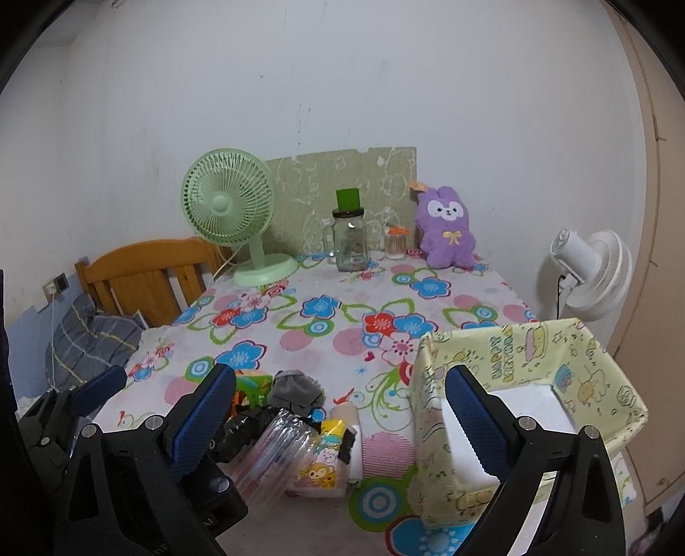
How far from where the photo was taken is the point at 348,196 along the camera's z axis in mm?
548

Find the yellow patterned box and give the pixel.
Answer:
(599, 377)

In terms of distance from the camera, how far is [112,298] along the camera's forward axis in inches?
35.10

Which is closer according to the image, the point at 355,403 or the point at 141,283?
the point at 355,403

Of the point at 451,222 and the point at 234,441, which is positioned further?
the point at 451,222

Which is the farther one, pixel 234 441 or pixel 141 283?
pixel 141 283

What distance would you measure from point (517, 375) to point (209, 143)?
0.865m

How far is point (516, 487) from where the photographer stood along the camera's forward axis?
1.59 inches

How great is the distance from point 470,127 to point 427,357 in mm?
660

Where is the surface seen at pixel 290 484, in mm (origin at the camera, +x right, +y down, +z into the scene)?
(-42, 163, 178)

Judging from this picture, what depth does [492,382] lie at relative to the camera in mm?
240

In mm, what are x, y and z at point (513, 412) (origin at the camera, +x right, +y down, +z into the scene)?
(189, 130, 219)

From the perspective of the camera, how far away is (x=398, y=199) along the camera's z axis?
2.170 feet

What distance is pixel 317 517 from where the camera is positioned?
16.7 centimetres

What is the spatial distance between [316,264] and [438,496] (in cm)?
60.8

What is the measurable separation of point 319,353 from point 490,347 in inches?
9.17

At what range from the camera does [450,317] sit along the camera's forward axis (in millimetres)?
408

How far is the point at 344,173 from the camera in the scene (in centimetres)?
64.1
